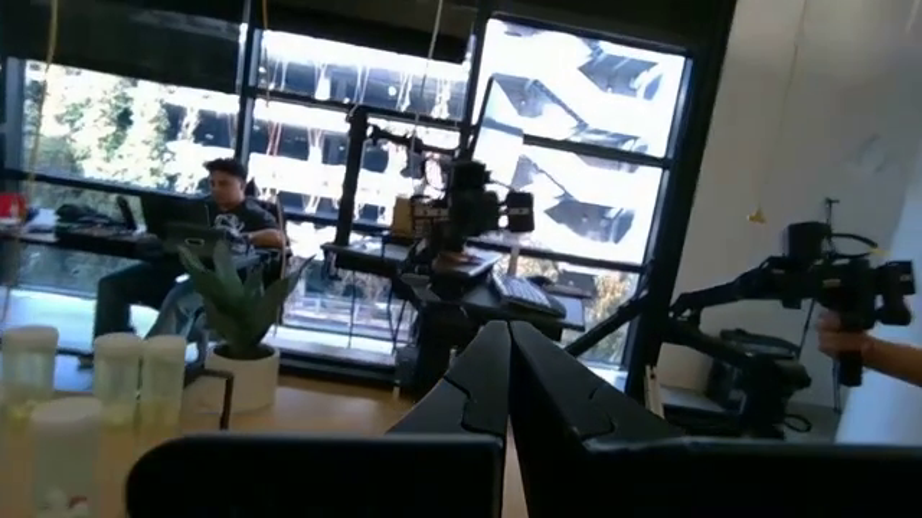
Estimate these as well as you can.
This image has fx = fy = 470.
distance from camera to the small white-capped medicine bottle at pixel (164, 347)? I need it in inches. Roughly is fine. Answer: 13 in
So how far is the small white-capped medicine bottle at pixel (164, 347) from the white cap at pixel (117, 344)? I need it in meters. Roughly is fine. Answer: 0.03 m
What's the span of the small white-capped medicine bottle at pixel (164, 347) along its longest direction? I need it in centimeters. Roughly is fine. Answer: 7 cm
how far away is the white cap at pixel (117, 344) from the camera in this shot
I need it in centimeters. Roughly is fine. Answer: 32 cm
